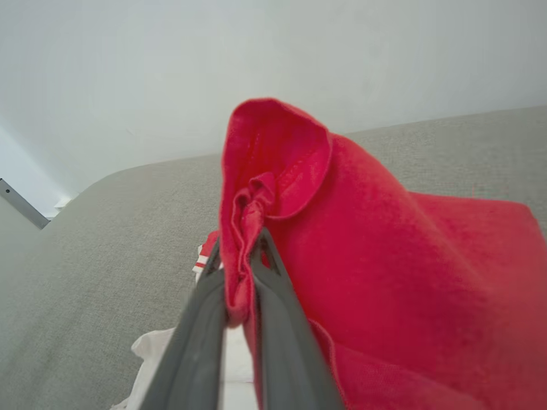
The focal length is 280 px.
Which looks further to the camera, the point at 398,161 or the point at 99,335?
the point at 398,161

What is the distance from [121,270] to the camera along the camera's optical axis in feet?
0.967

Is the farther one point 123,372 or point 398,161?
point 398,161

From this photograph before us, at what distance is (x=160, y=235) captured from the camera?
319 millimetres

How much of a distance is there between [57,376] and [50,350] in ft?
0.131

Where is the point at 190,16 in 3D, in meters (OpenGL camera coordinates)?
(-0.145, 0.330, -0.497)

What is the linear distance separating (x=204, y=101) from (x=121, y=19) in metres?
0.211

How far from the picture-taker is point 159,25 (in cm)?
52.2

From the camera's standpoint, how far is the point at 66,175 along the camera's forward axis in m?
0.923

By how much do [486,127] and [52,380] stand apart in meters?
0.467

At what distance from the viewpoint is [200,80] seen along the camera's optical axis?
56.8cm

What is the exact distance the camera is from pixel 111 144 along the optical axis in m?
0.761

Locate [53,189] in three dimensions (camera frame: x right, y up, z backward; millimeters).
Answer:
(-823, 61, -982)

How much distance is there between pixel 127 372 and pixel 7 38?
0.870 meters

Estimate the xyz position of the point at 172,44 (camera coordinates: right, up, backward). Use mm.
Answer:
(-193, 306, -539)

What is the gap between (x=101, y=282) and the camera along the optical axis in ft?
0.955

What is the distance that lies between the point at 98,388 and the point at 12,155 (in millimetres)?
1045

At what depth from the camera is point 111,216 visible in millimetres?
419

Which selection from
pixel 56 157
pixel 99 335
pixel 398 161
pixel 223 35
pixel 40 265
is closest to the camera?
pixel 99 335

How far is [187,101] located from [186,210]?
1.168 ft

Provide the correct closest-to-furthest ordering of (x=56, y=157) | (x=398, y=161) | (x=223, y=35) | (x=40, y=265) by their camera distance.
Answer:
(x=398, y=161)
(x=40, y=265)
(x=223, y=35)
(x=56, y=157)

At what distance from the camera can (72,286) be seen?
31.0 cm

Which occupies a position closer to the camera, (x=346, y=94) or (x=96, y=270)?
(x=96, y=270)
